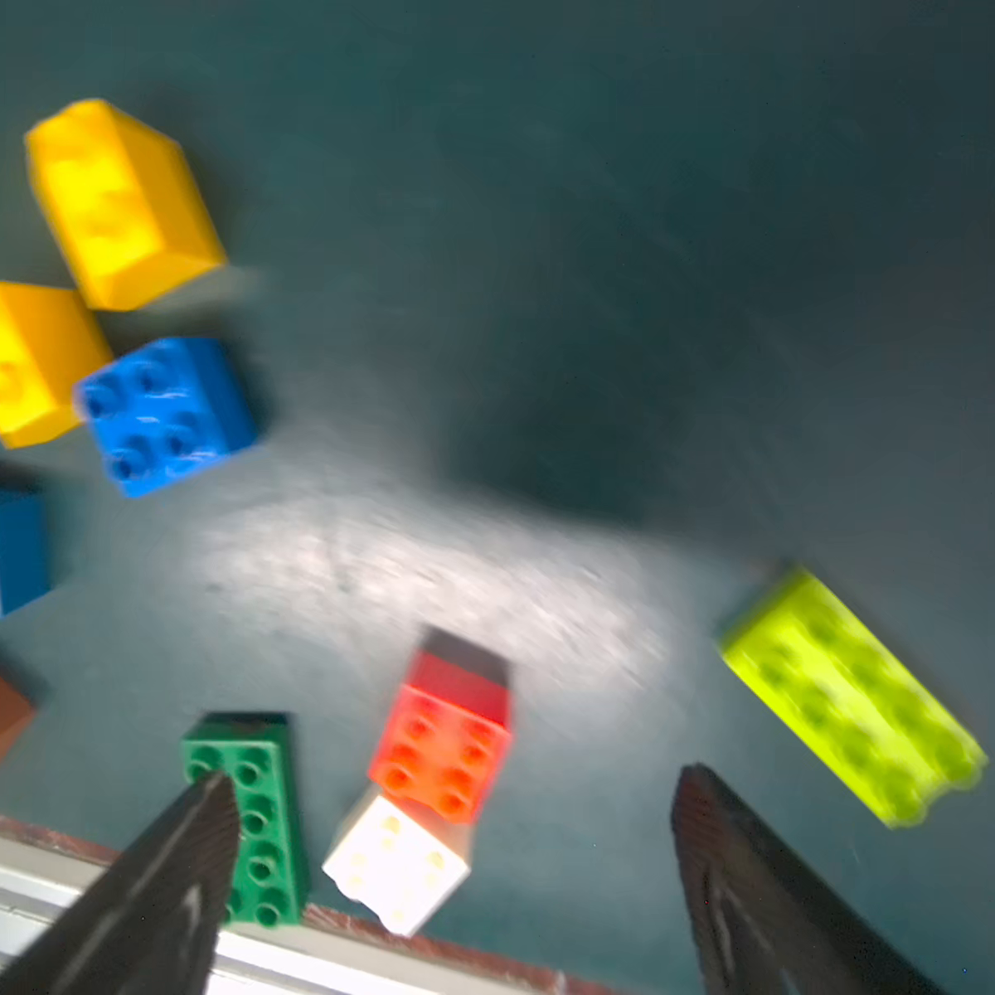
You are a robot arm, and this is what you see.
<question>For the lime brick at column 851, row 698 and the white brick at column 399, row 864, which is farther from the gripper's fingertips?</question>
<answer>lime brick</answer>
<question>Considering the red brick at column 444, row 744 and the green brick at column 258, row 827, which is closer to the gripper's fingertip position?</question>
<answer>red brick</answer>
